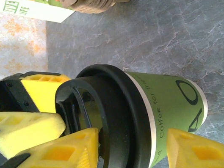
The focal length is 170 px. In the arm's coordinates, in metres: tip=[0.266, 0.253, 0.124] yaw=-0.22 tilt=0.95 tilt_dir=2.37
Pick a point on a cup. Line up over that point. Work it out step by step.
Cup: at (169, 101)
Going straight down, the gripper lands at: (133, 136)
Gap right in the image ≈ -0.003 m
Gap up in the image ≈ 0.015 m
Image right, in the arm's axes = (cos(yaw), sin(yaw)) = (cos(-0.22), sin(-0.22)) = (0.976, -0.218)
Image up, in the arm's axes = (-sin(yaw), cos(yaw)) = (0.218, 0.976)
Move = gap right * image right + gap up * image up = -0.003 * (0.976, -0.218) + 0.015 * (0.218, 0.976) = (0.000, 0.015) m
Target = tip + move = (0.266, 0.253) + (0.000, 0.015) = (0.266, 0.268) m
Distance to move = sqrt(0.000^2 + 0.015^2) = 0.015 m
Lined up before the move (within 0.02 m)? 0.015 < 0.02, so yes
